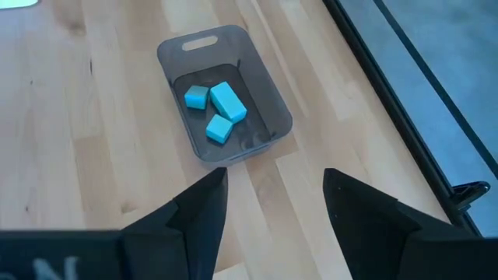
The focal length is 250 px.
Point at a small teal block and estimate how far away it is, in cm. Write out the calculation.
Pixel: (219, 129)
Edge pixels: (208, 123), (229, 134)
Span in the image = √((229 − 208)² + (134 − 123)²) = 24 px
Physical span ≈ 3.5 cm
Depth = focal length × physical span ÷ span in the image = 250 × 3.5 ÷ 24 = 36.5 cm
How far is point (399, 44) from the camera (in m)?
1.75
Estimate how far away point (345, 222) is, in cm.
8.4
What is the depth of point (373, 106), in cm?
47.5
